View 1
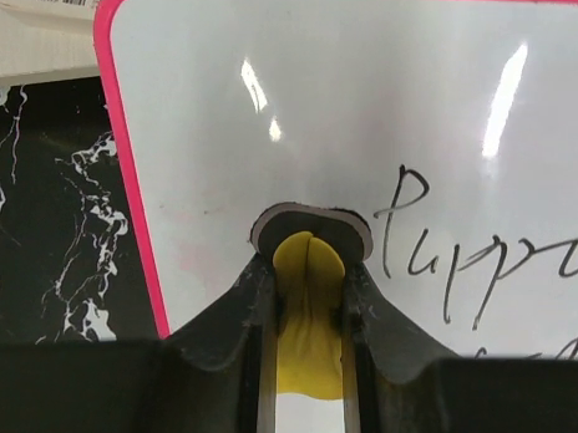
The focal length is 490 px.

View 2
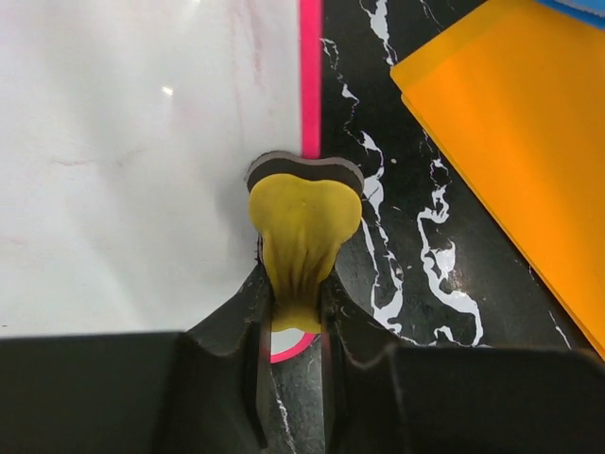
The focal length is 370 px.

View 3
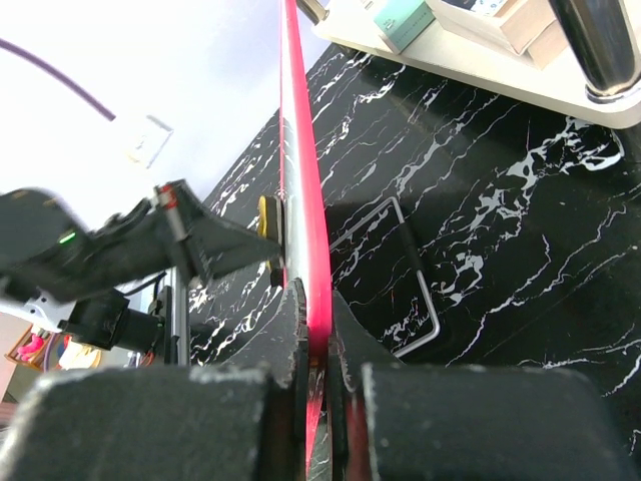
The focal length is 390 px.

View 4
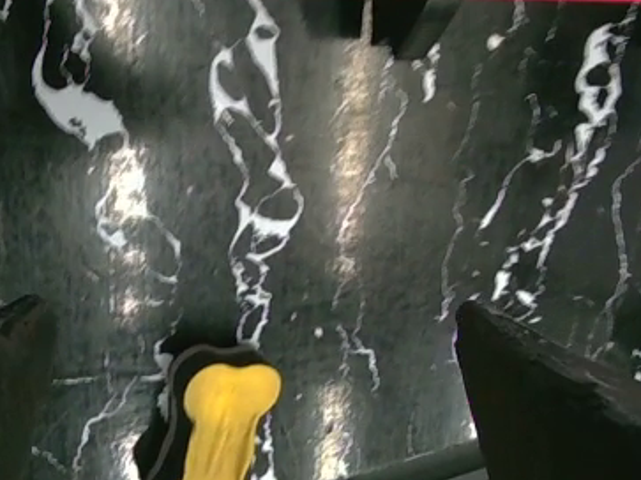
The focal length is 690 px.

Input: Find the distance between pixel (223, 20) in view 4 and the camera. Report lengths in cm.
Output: ~21.3 cm
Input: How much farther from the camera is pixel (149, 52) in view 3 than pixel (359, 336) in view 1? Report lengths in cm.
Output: 57.3 cm
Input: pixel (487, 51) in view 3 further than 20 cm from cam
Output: yes
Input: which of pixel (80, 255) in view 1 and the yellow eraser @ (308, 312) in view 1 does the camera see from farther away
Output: pixel (80, 255) in view 1
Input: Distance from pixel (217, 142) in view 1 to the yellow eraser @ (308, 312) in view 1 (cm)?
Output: ~7.3 cm
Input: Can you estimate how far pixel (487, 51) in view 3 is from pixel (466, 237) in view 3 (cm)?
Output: ~14.1 cm
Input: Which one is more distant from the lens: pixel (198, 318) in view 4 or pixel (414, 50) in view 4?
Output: pixel (198, 318) in view 4
